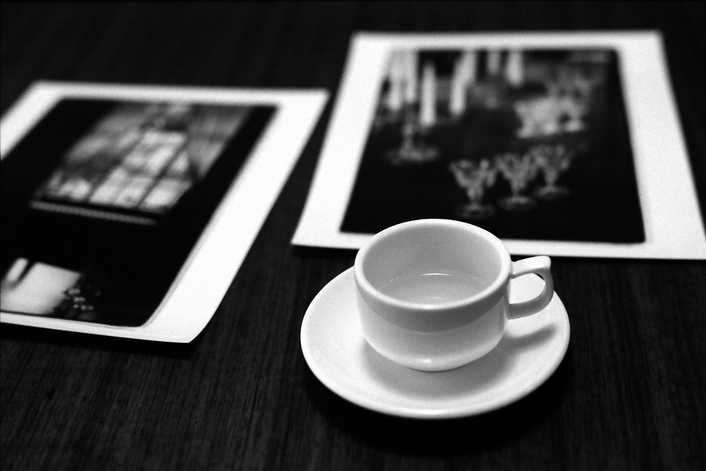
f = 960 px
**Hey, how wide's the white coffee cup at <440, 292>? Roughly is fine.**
0.06 meters.

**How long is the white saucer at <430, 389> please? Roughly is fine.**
0.11 meters.

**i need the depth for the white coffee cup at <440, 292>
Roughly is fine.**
0.43 meters.

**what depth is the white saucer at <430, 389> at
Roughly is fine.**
0.41 meters.

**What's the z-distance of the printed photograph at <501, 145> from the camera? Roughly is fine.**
0.56 meters.

